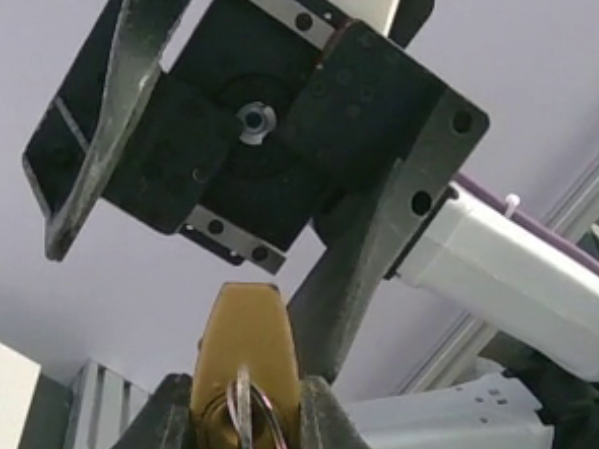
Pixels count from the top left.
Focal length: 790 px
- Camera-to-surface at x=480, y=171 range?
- 78.2 centimetres
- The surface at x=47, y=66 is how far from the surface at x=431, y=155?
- 50.5 centimetres
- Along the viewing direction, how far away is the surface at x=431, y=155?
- 27.4 centimetres
